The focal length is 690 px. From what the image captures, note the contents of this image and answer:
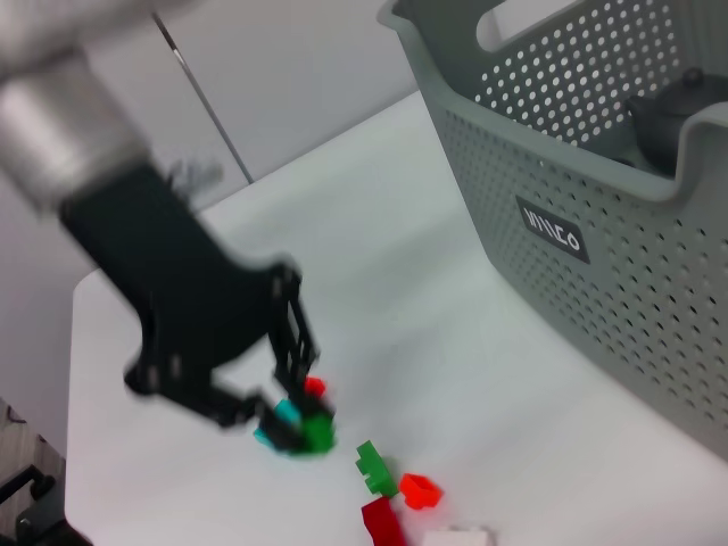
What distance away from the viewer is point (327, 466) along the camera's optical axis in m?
0.409

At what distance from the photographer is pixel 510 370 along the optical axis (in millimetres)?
409

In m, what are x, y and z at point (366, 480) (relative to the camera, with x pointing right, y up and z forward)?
(-0.002, -0.110, 0.375)

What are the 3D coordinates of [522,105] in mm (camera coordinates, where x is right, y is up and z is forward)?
(105, 120, 482)

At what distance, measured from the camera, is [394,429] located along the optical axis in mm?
410

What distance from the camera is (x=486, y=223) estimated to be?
43.4cm

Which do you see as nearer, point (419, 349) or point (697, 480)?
point (697, 480)

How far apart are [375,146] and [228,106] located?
17.3cm

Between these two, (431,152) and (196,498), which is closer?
(196,498)

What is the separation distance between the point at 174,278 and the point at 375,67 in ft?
1.919

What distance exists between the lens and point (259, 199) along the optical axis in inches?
30.37

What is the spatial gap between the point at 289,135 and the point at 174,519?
498 millimetres

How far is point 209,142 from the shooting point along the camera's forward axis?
0.783m

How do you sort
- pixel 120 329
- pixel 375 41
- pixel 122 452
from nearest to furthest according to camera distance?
pixel 122 452 < pixel 120 329 < pixel 375 41

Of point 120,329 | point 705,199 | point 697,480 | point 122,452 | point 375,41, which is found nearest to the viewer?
point 705,199

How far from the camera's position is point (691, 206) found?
0.222 metres

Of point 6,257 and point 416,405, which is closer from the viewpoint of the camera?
point 416,405

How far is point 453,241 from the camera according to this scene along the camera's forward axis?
54.1 cm

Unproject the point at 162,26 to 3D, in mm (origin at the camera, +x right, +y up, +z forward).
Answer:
(-215, 258, 716)

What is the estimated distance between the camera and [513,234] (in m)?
0.386

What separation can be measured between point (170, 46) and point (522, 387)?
54.1cm

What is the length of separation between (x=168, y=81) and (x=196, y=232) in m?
0.501

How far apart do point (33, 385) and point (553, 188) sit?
74.0cm
